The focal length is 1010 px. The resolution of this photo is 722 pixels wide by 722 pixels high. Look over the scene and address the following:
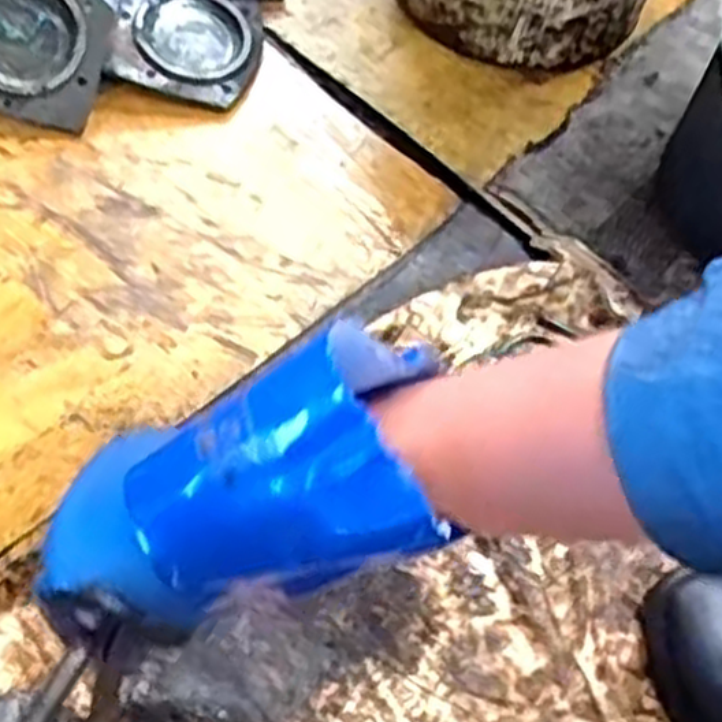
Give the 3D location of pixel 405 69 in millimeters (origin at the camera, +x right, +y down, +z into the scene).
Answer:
(44, -291, 1016)

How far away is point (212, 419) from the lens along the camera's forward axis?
1.208ft

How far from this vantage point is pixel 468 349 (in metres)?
0.871

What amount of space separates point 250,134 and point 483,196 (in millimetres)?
235

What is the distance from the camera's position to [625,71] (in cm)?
102.9

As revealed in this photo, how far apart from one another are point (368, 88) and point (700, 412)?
0.751 m

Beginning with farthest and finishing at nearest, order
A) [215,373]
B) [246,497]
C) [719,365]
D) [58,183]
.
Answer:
[58,183], [215,373], [246,497], [719,365]

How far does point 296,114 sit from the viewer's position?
3.280ft

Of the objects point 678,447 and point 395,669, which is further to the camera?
point 395,669

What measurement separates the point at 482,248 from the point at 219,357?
0.256m

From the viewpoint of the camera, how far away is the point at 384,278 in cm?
91.2

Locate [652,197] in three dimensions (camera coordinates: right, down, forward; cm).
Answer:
(26.1, -14.6, 92.1)

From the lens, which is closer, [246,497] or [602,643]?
[246,497]

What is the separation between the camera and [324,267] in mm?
915

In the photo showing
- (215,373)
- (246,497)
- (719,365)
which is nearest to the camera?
(719,365)

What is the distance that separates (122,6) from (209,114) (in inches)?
5.77

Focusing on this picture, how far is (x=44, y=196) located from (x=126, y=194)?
7.7cm

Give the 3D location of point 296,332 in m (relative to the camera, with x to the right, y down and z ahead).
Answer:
(-0.057, -0.024, 0.880)

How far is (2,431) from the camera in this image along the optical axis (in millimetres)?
807

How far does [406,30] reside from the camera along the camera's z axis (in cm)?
104.9

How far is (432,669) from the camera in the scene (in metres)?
0.733

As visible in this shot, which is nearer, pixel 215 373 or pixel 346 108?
pixel 215 373

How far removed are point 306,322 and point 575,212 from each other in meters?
0.273
